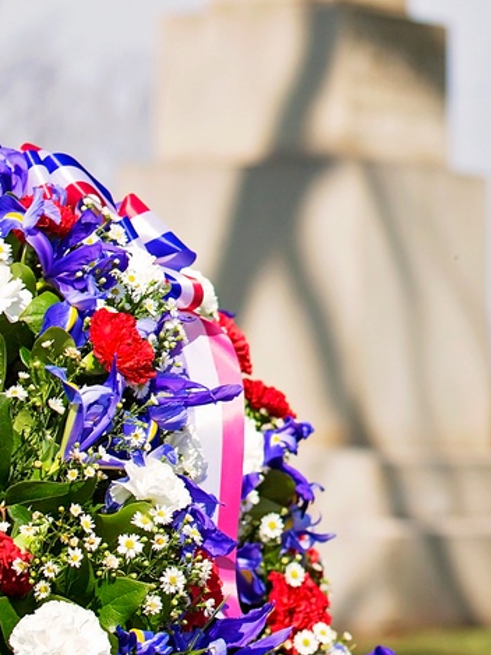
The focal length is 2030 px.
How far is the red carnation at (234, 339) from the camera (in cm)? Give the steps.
Opposite edges: (223, 311), (252, 374)
Real size ≈ 9.8 cm
Size in pixels = √((252 - 223)² + (374 - 311)²) = 69 px
Depth = focal length × real size / size in pixels = 2030 × 9.8 / 69 = 288.3 cm
